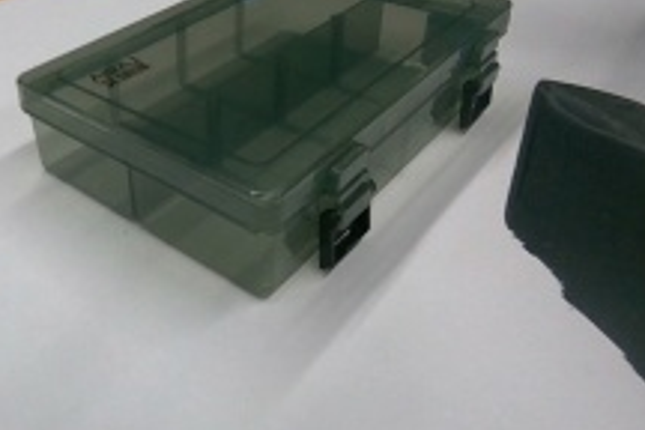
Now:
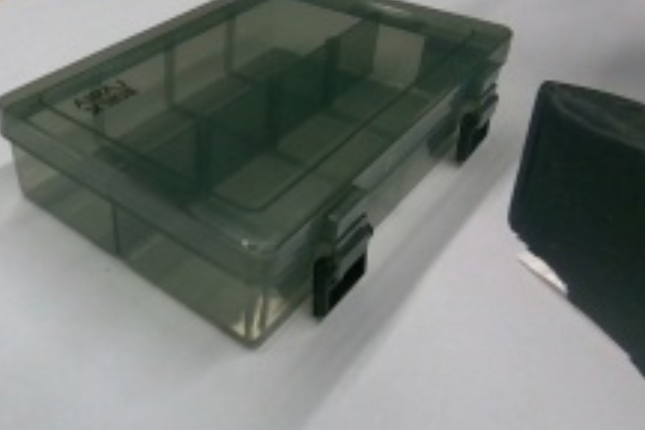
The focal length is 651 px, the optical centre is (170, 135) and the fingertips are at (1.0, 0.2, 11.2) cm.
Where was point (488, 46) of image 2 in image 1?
[486, 16]
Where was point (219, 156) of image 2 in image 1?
[230, 127]
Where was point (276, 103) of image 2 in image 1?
[283, 77]
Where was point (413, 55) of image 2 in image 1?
[418, 31]
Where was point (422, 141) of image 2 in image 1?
[424, 105]
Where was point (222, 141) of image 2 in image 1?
[233, 116]
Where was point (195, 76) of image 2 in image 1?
[207, 58]
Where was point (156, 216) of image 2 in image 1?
[174, 177]
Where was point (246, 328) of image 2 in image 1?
[255, 279]
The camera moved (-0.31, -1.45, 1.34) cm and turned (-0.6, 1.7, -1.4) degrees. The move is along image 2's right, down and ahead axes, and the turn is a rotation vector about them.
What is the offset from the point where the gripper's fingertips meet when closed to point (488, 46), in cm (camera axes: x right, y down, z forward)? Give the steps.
In image 1: (486, 16)
Lens distortion: small
Corrected for the turn = (486, 16) rotated by (0.6, -1.7, 1.4) degrees = (466, 18)
Shift in y = 18 − 46 = -28 px
Pixels from centre = 18 − 135 = -117 px
Depth = (focal length × move down − pixels from centre × move ahead) / shift = (651 × (-1.45) − (-117) × 1.34) / (-28) = (-943.95 − (-156.78)) / (-28) = -787.17 / (-28) = 28.1 cm
Right of the camera = (x − centre x) × depth / focal length = (488 − 170) × 28.1 / 651 = 13.7 cm
Down from the camera = (y − centre y) × depth / focal length = (46 − 135) × 28.1 / 651 = -3.8 cm
From the fingertips = (right, down, depth) − fingertips = (13.7, -3.8, 28.1) − (1.0, 0.2, 11.2) = (12.7, -4.0, 16.9) cm
Would closing now pinch that exact spot? no
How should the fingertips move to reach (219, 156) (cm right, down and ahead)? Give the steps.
In image 1: (230, 127)
Lens distortion: small
Corrected for the turn = (230, 127) rotated by (0.6, -1.7, 1.4) degrees = (211, 121)
Shift in y = 121 − 156 = -35 px
Pixels from centre = 121 − 135 = -14 px
Depth = (focal length × move down − pixels from centre × move ahead) / shift = (651 × (-1.45) − (-14) × 1.34) / (-35) = (-943.95 − (-18.76)) / (-35) = -925.19 / (-35) = 26.4 cm
Right of the camera = (x − centre x) × depth / focal length = (219 − 170) × 26.4 / 651 = 2.0 cm
Down from the camera = (y − centre y) × depth / focal length = (156 − 135) × 26.4 / 651 = 0.9 cm
From the fingertips = (right, down, depth) − fingertips = (2.0, 0.9, 26.4) − (1.0, 0.2, 11.2) = (1.0, 0.7, 15.2) cm
Would closing now pinch that exact spot? no
